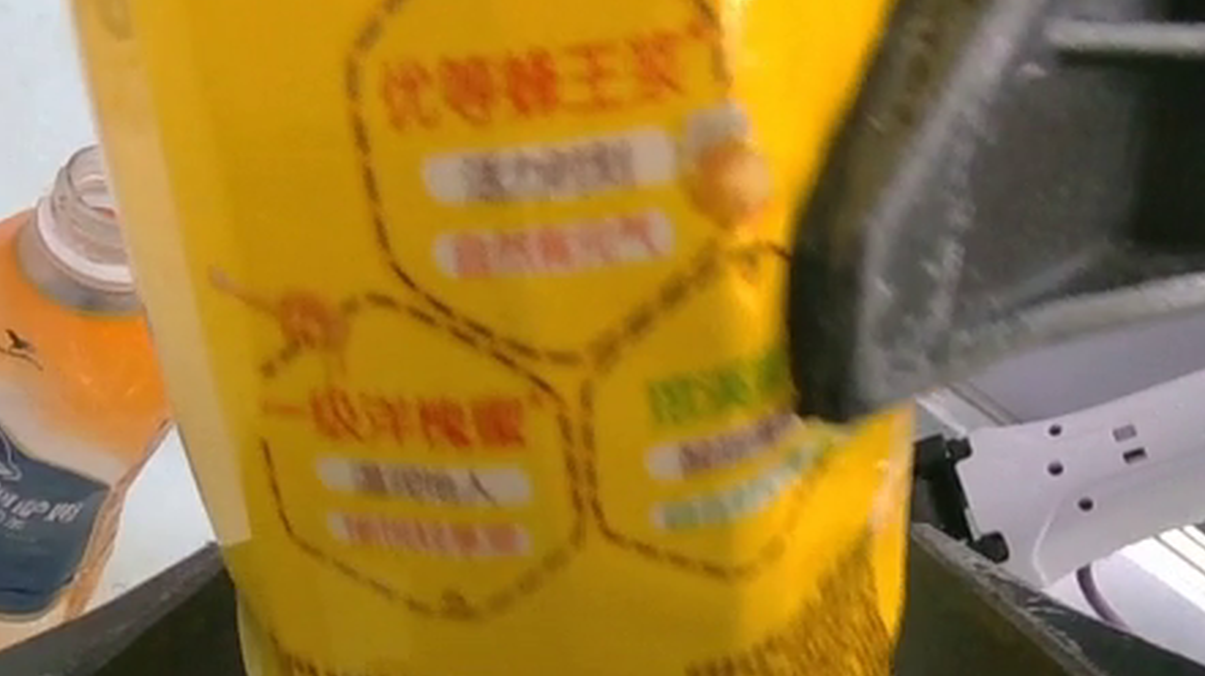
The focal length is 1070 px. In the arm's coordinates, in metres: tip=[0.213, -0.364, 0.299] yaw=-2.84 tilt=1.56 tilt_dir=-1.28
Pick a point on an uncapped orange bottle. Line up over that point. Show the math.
Uncapped orange bottle: at (20, 440)
Going straight down, the gripper lands at: (579, 549)
Offset right in the picture ~ -0.082 m
Offset up in the picture ~ 0.080 m
Picture right, in the arm's axes = (cos(yaw), sin(yaw)) = (cos(-2.84), sin(-2.84)) = (-0.955, -0.297)
Picture up, in the arm's axes = (-sin(yaw), cos(yaw)) = (0.297, -0.955)
Move = offset right * picture right + offset up * picture up = -0.082 * (-0.955, -0.297) + 0.080 * (0.297, -0.955) = (0.102, -0.052) m
Goal = tip + move = (0.213, -0.364) + (0.102, -0.052) = (0.315, -0.416) m
Distance to move = sqrt(0.102**2 + (-0.052)**2) = 0.114 m
Lined up already (within 0.02 m)? 0.114 >= 0.02, so no
